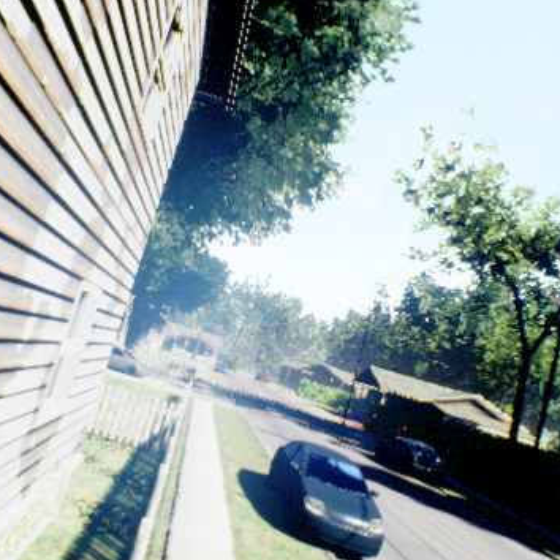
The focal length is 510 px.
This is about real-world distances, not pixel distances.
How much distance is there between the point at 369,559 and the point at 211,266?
4898cm

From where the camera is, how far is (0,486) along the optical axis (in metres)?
4.39

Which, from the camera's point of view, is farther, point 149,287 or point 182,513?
point 149,287

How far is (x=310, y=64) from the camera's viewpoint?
14.4 meters

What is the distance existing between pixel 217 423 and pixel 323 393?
57.6 m

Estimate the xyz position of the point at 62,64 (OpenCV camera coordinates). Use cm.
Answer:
(-144, -141, 326)

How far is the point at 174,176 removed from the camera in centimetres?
1947

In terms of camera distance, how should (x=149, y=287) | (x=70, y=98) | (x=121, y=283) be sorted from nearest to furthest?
1. (x=70, y=98)
2. (x=121, y=283)
3. (x=149, y=287)

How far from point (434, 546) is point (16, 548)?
10.7m

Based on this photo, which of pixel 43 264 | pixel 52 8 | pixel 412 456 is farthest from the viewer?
pixel 412 456

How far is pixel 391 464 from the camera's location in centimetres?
2829

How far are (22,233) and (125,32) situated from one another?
82.8 inches

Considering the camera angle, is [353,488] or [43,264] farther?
[353,488]

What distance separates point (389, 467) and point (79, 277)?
25.0 m

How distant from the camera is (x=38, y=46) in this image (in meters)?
2.88

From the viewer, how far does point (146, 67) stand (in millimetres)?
5311

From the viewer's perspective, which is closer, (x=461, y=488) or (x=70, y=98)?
(x=70, y=98)

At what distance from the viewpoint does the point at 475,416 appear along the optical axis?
185 ft

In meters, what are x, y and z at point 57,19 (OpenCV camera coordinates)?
(-1.36, -1.58, 3.02)

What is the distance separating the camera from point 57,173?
369cm

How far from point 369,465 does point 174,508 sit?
17.1 m

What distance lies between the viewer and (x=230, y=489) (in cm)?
1214

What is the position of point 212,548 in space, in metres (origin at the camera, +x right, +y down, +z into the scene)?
(-1.15, 4.48, 8.21)
